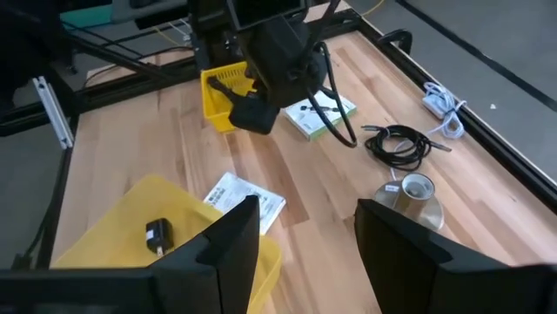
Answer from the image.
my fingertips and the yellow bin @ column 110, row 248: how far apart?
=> 432 millimeters
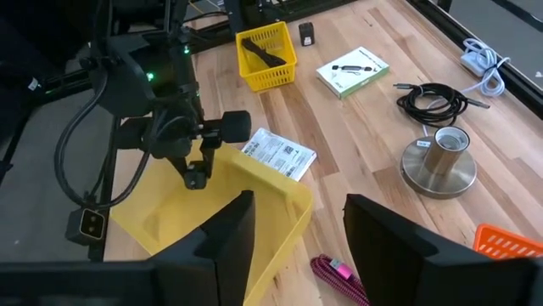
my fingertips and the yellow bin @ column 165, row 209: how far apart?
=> 420 millimeters
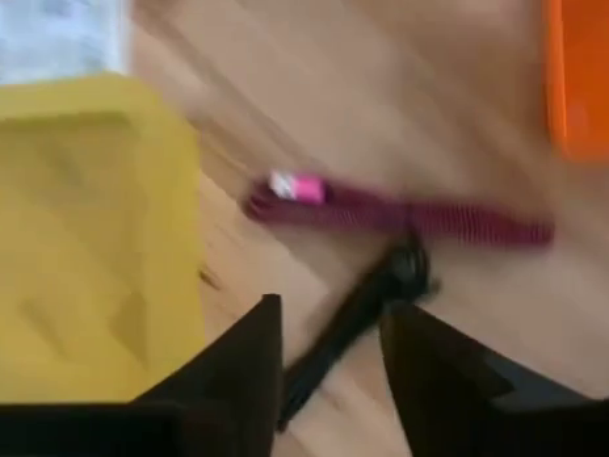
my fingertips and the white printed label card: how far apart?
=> 294 millimeters
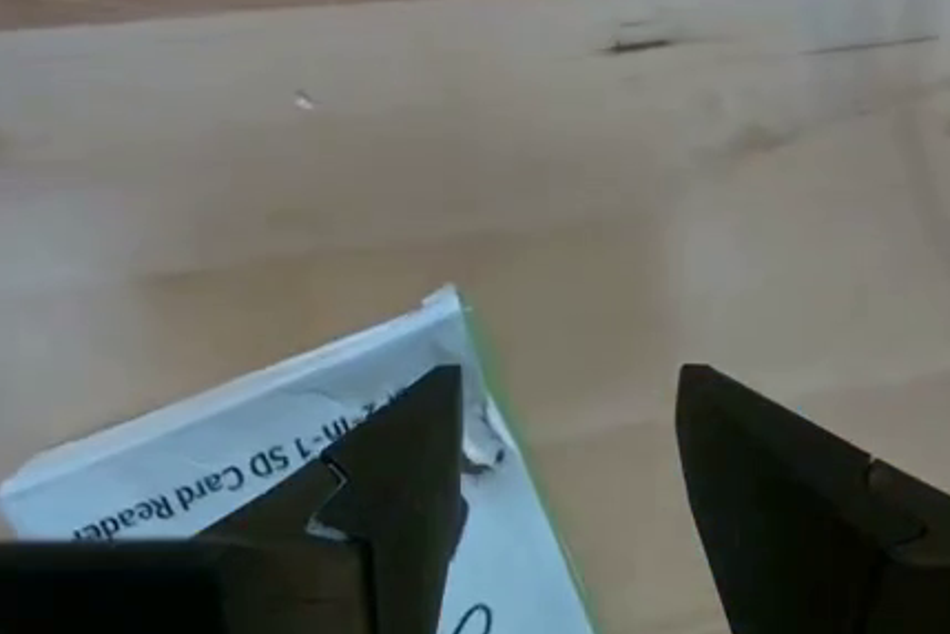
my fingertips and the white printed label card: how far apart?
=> 75 millimeters
